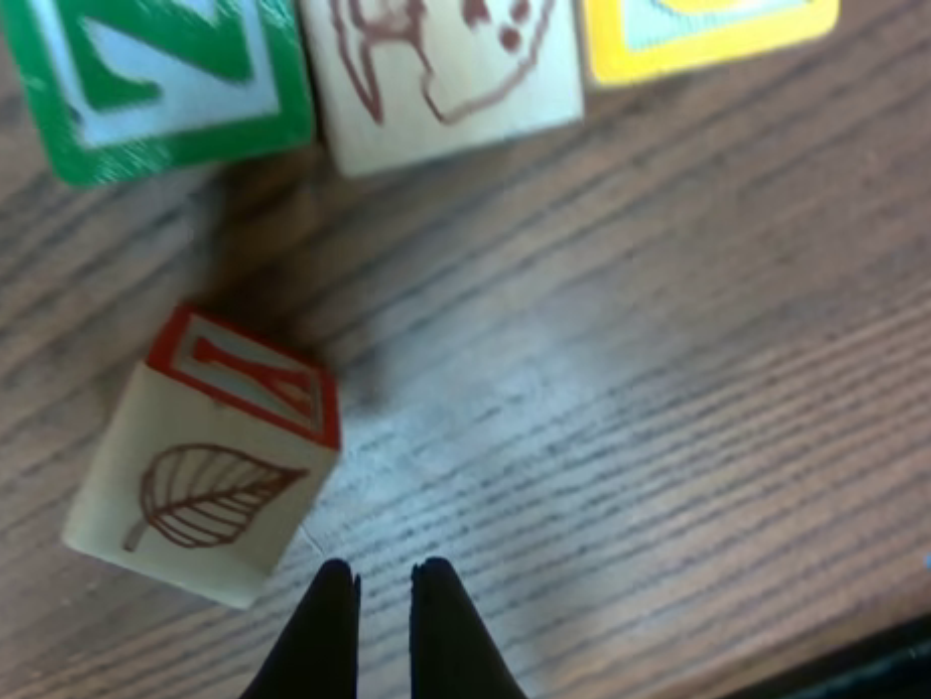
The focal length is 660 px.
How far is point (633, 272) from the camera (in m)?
0.116
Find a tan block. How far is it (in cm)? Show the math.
Location: (216, 456)
Edges: (114, 419), (307, 509)
Size in the image = √((307 − 114)² + (509 − 419)²) = 213 px
Real size ≈ 2.8 cm
Depth = focal length × real size / size in the image = 660 × 2.8 / 213 = 8.7 cm
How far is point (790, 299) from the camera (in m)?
0.121
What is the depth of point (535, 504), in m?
0.133
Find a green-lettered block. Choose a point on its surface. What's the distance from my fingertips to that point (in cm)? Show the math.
Where the fingertips would meet: pixel (370, 595), depth ≈ 9.5 cm
Green-lettered block: pixel (162, 79), depth ≈ 7.0 cm
Forward = object depth − fingertip depth = 7.0 − 9.5 = -2.5 cm
Right of the fingertips ≈ -2.2 cm
Down from the fingertips ≈ -6.4 cm
Distance = √(forward² + right² + down²) = √((-2.5)² + (-2.2)² + (-6.4)²) = 7.2 cm
